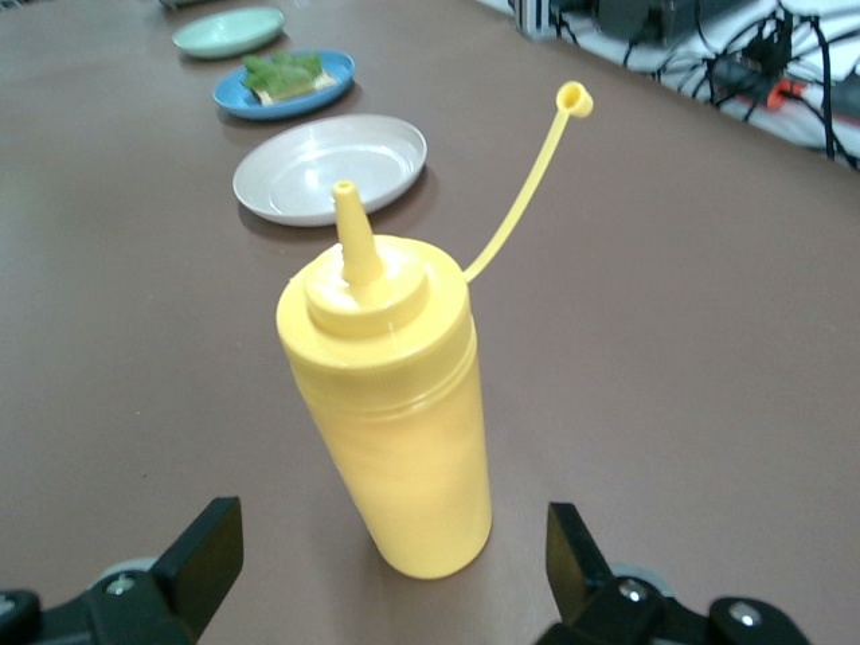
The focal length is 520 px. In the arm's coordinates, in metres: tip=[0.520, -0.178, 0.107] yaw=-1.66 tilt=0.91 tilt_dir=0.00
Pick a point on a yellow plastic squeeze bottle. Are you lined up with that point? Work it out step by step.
Yellow plastic squeeze bottle: pixel (378, 335)
Going straight down, the gripper lands at: (440, 619)
Offset right in the picture ≈ 0.003 m
Offset up in the picture ≈ 0.025 m
Picture right, in the arm's axes = (cos(yaw), sin(yaw)) = (cos(-1.66), sin(-1.66)) = (-0.089, -0.996)
Picture up, in the arm's axes = (-sin(yaw), cos(yaw)) = (0.996, -0.089)
Move = offset right × picture right + offset up × picture up = 0.003 × (-0.089, -0.996) + 0.025 × (0.996, -0.089) = (0.025, -0.005) m
Target = tip + move = (0.520, -0.178) + (0.025, -0.005) = (0.545, -0.183) m
Length of the move = √(0.025² + (-0.005)²) = 0.025 m
Lined up (within 0.02 m)? 0.025 ≥ 0.02, so no
